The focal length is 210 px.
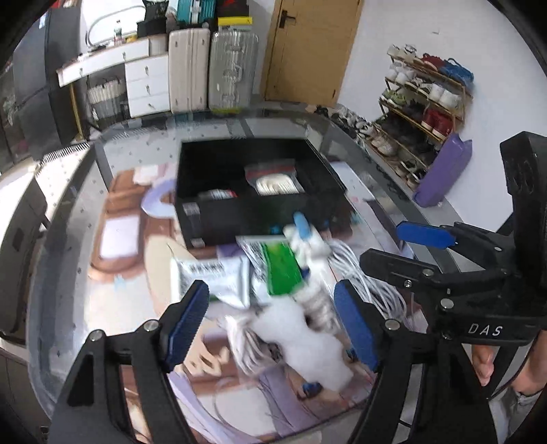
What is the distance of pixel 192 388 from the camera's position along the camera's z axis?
13.0cm

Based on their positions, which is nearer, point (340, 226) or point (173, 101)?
point (340, 226)

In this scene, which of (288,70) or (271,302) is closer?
(271,302)

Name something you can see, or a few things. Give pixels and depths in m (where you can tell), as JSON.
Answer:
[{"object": "loose white cable", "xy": [360, 275]}, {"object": "shoe rack", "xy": [427, 102], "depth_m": 0.980}, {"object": "black box", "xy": [239, 213], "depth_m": 0.195}, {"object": "green packet", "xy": [282, 269], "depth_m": 0.210}, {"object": "red-edged white packet", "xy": [217, 194]}, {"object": "silver-white packet", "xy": [212, 277], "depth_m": 0.199}]

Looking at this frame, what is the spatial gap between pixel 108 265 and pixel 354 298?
0.802 ft

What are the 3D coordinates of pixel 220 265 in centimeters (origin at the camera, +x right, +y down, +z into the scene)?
(-5.3, 3.8, 20.7)

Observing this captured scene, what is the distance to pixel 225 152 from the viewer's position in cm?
25.7

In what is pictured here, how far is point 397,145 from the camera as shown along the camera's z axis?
1.422 m

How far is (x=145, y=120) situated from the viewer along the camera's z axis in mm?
469

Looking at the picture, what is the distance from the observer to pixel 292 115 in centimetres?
60.5

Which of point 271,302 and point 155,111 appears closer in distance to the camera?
point 271,302

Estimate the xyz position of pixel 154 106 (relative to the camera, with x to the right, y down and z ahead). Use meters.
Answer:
(-0.915, -0.938, 1.241)

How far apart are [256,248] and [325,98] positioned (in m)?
2.474

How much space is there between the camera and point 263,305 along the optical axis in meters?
0.189

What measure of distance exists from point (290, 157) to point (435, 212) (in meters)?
1.367

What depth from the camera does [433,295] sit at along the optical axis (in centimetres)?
8.2

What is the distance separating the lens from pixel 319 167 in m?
0.253

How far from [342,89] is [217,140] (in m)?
2.442
